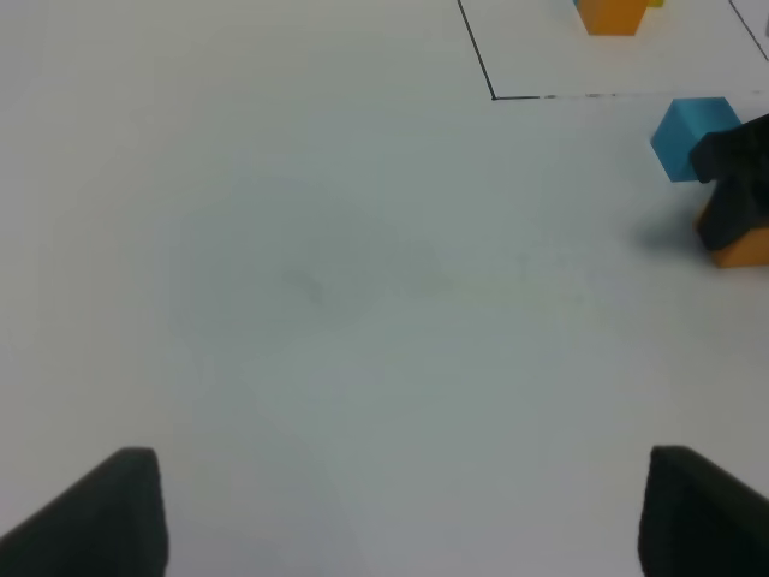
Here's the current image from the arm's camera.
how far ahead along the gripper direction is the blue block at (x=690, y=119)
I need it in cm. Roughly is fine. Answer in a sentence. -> The forward offset of the blue block at (x=690, y=119) from the gripper's fingertips along the tool axis is 38 cm.
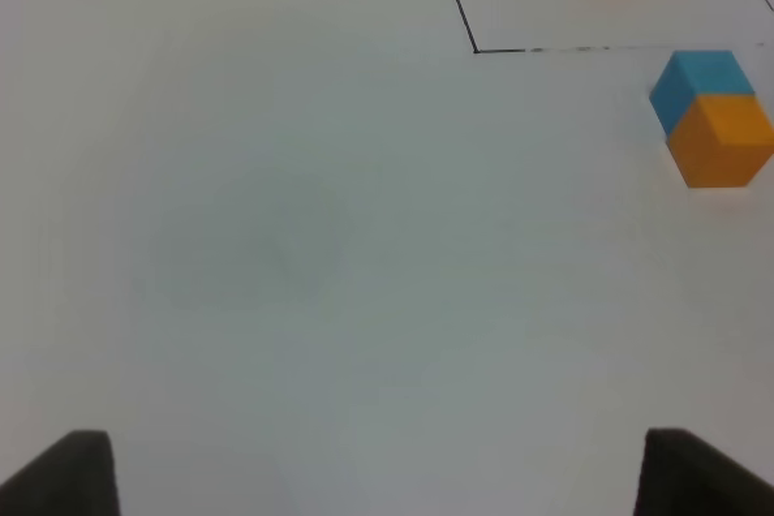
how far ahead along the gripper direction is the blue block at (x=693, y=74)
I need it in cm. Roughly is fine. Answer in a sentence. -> The forward offset of the blue block at (x=693, y=74) from the gripper's fingertips along the tool axis is 37 cm.
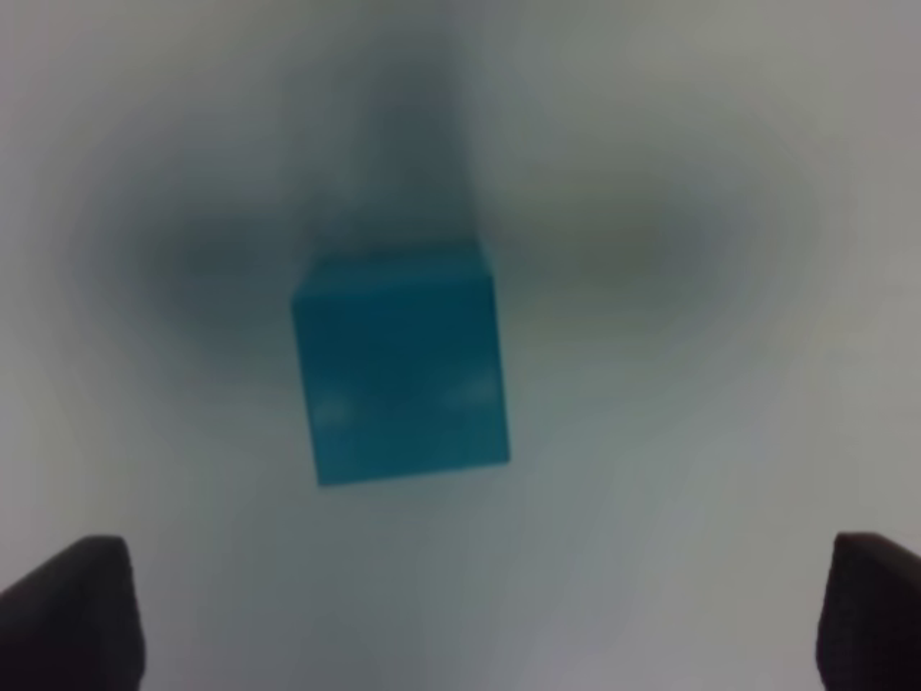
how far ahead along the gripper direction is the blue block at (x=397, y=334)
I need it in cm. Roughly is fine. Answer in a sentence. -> The forward offset of the blue block at (x=397, y=334) from the gripper's fingertips along the tool axis is 6 cm.
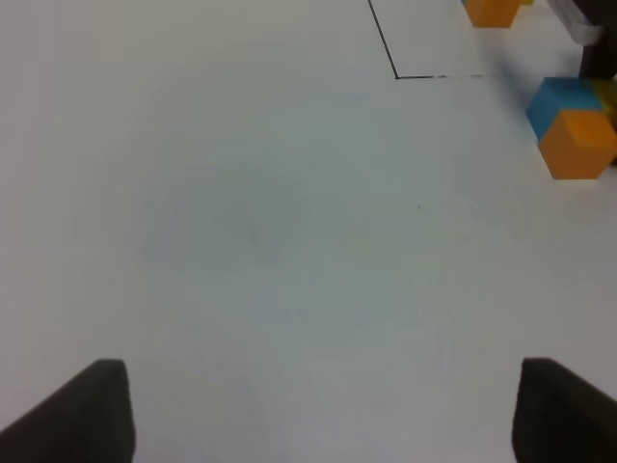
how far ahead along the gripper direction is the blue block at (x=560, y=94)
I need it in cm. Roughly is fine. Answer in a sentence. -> The forward offset of the blue block at (x=560, y=94) from the gripper's fingertips along the tool axis is 38 cm.
